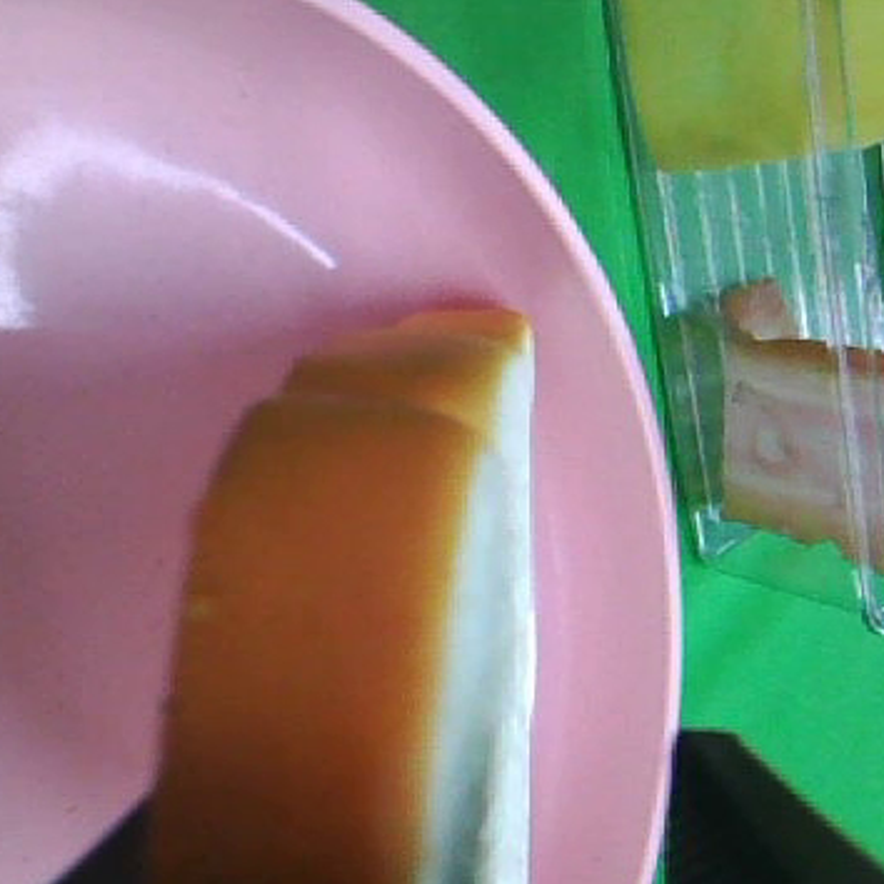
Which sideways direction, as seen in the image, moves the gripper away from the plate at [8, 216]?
Right.
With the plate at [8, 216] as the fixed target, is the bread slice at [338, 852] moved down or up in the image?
Up.
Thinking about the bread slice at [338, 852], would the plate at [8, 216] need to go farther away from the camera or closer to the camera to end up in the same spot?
Closer.
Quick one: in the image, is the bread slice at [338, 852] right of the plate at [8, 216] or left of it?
Right.
